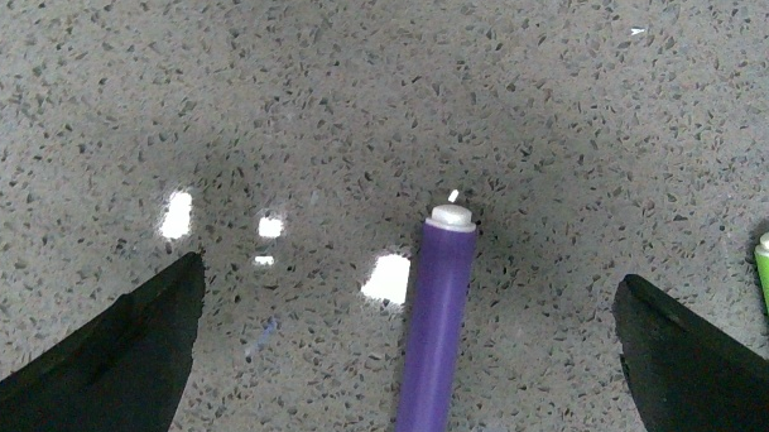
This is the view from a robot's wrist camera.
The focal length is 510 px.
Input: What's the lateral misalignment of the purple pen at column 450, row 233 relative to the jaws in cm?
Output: 1.5 cm right
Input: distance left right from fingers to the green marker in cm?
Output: 11.7 cm right
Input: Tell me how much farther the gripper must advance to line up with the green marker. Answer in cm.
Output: 4.6 cm
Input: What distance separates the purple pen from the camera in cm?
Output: 14.2 cm
